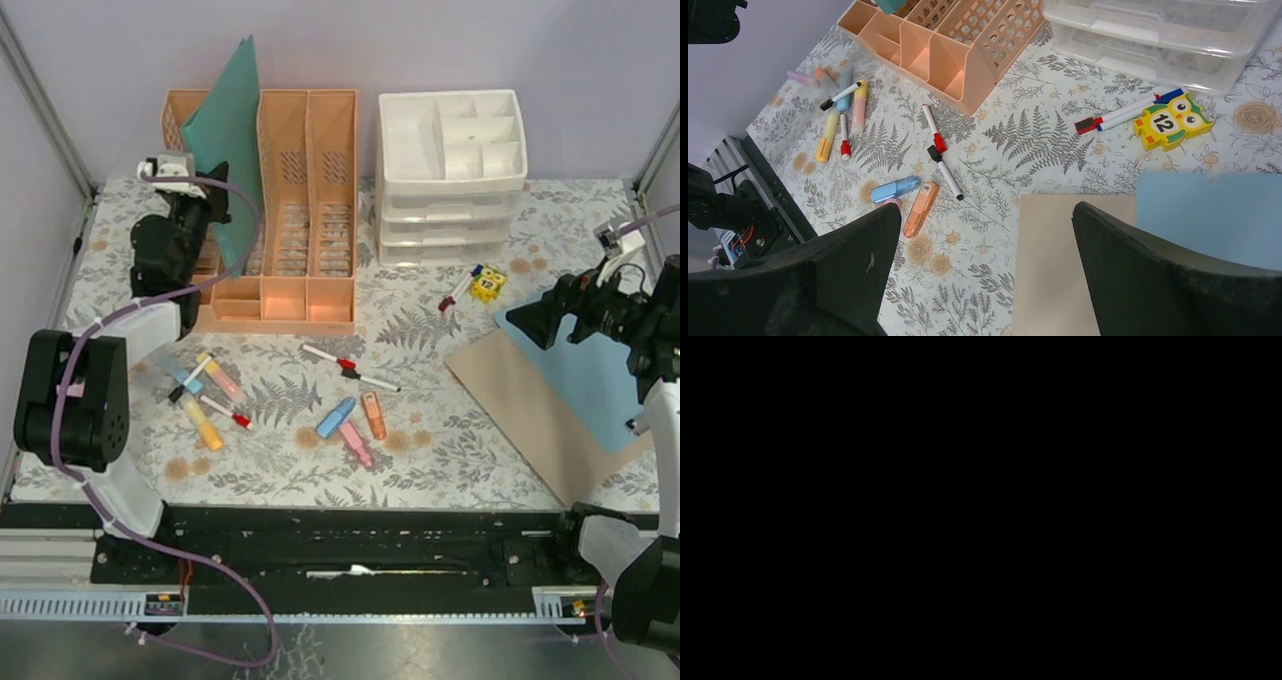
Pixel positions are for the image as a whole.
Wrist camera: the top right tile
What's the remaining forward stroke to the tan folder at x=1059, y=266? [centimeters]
Approximately 5.2 cm
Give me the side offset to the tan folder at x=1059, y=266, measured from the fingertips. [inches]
Right 3.2 in
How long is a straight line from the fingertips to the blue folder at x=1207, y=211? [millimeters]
Approximately 279 mm
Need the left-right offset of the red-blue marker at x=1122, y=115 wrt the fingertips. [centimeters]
Right 16.9 cm
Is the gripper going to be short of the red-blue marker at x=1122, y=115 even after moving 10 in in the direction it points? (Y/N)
N
